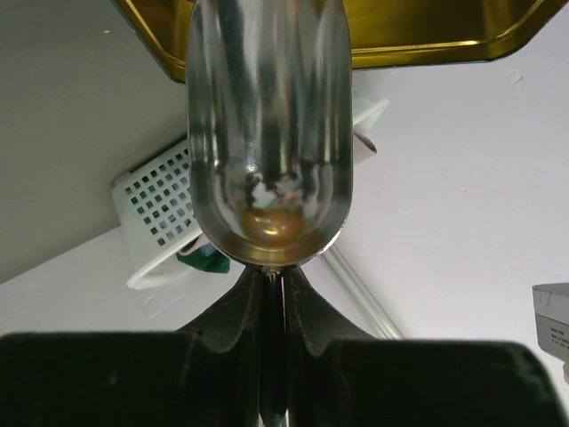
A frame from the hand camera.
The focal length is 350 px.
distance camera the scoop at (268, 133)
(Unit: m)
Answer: Its depth is about 0.102 metres.
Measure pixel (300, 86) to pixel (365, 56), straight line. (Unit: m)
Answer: Estimated: 0.096 metres.
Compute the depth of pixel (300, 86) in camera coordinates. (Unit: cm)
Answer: It's roughly 10.1 centimetres from the lens.
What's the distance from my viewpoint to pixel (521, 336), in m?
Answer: Pixel (521, 336) sits about 0.532 metres away.
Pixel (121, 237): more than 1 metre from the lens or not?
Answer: No.
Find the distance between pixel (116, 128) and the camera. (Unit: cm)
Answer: That's 29.0 centimetres.
